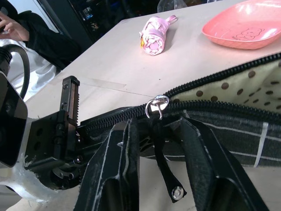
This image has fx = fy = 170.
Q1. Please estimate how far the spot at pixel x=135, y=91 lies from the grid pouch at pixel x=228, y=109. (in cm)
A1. 25.4 centimetres

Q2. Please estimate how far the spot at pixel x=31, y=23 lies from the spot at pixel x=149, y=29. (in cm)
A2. 72.9 centimetres

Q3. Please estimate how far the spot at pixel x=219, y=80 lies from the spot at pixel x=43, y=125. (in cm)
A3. 12.1 centimetres

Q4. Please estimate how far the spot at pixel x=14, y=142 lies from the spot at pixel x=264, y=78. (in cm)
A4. 15.8 centimetres

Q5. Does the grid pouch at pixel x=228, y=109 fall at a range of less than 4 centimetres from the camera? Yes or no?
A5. no

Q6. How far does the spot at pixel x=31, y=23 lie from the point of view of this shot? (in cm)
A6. 83.0 centimetres

